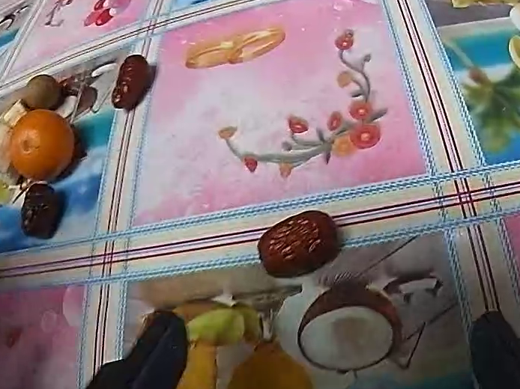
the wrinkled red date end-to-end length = 3 cm
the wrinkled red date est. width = 2 cm
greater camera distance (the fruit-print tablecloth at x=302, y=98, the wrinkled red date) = The fruit-print tablecloth
